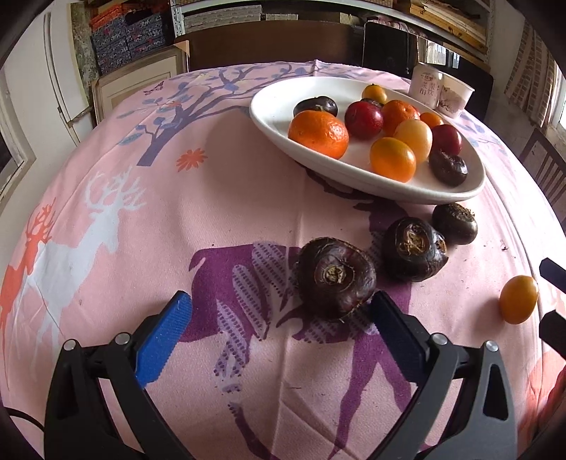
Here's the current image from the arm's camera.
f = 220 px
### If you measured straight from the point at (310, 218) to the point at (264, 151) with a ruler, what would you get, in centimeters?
8.5 cm or so.

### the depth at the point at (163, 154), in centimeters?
19.7 cm or so.

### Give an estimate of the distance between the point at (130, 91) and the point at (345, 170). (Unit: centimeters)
Estimated: 129.4 cm.

